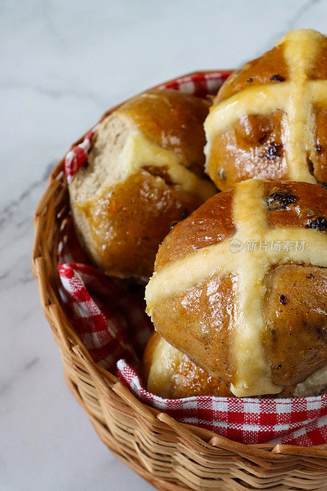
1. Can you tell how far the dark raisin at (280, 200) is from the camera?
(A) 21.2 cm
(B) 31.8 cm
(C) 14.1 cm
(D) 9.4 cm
B
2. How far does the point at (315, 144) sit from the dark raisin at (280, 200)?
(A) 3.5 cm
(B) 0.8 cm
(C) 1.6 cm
A
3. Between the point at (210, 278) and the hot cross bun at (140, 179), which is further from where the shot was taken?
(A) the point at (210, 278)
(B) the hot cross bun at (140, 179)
B
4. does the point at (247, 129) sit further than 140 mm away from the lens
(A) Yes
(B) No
A
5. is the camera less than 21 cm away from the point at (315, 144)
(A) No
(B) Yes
A
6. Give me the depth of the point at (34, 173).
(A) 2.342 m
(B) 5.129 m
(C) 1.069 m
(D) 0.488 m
D
